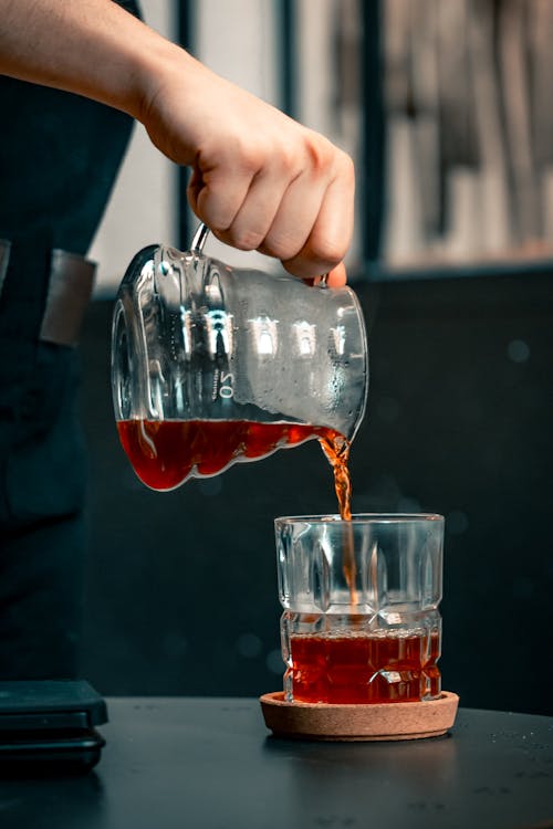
| point-to-point distance point (317, 307)–the round wooden coaster at (358, 720) | 22.0 centimetres. |
| point-to-point distance the glass carafe at (229, 363)–the faceted glass tumbler at (361, 607) | 14.2 centimetres. |
| point-to-point distance point (35, 340)–point (383, 601) | 41.4 centimetres. |
| camera depth of the round wooden coaster at (358, 720) | 96.6 centimetres. |
| point (317, 307) vs point (35, 340) closest | Point (317, 307). |
| distance camera to the faceted glass tumbler | 99.3 centimetres. |
